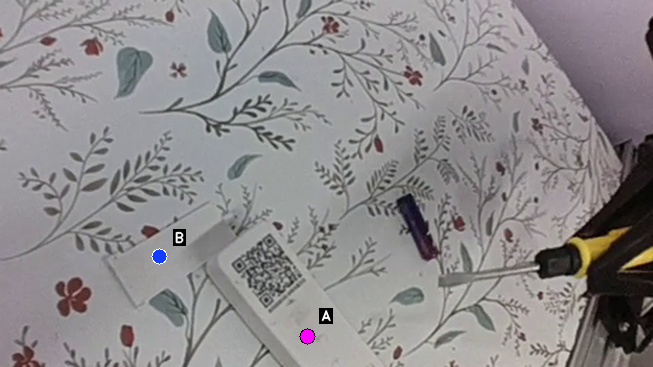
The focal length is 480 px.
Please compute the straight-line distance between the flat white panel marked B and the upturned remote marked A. 0.077 m
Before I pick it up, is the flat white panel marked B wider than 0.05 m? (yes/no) No
